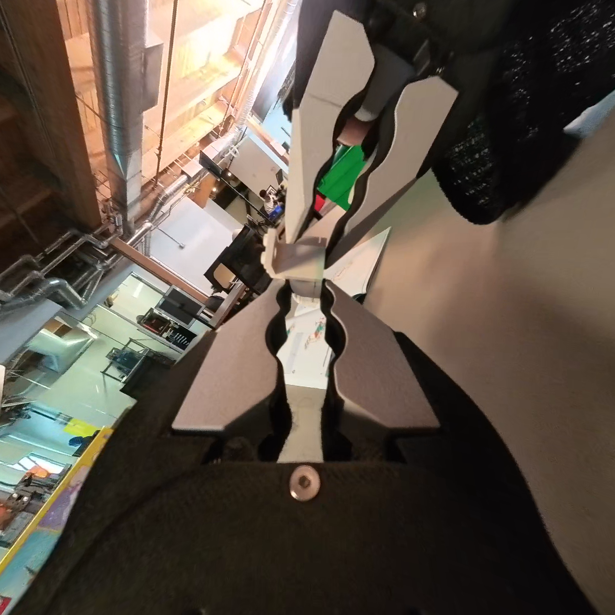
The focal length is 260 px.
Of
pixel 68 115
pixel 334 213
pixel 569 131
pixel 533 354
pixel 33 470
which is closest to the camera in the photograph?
pixel 533 354

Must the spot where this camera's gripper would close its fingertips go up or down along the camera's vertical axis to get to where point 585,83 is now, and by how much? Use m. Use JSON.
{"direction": "up", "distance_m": 0.144}

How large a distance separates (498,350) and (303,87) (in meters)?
0.171

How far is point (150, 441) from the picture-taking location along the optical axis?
61mm

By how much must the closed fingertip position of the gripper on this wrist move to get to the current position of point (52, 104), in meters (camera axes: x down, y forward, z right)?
(-1.834, 2.195, -2.324)

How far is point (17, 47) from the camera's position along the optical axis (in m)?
2.001

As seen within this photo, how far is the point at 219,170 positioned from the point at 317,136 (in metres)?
3.565

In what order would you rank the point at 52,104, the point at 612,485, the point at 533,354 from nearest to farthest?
1. the point at 612,485
2. the point at 533,354
3. the point at 52,104

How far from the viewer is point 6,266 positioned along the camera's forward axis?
11.597ft

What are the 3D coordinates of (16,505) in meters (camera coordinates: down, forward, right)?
(2.947, 3.833, -4.322)

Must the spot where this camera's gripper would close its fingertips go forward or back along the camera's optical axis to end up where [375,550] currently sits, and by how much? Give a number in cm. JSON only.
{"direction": "back", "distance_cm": 11.0}

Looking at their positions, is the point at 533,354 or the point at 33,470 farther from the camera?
the point at 33,470

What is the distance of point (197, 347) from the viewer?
88 millimetres

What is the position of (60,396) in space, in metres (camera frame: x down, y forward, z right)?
(1.672, 4.837, -4.638)

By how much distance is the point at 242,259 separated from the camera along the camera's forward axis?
2.229 meters

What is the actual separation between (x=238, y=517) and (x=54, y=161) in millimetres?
4599

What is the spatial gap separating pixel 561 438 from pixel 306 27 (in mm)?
205

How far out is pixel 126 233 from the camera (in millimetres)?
4873

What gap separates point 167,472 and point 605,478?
14.7 cm

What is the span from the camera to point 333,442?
0.206 m

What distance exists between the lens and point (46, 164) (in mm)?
3212

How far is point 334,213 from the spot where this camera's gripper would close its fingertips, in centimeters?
61.5

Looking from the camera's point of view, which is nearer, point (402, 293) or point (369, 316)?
point (369, 316)

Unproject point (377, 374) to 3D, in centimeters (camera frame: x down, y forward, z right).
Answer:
(2.0, 7.8, 2.1)

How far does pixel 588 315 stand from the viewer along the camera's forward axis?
127 millimetres

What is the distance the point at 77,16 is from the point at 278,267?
4411mm

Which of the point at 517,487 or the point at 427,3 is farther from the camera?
the point at 427,3
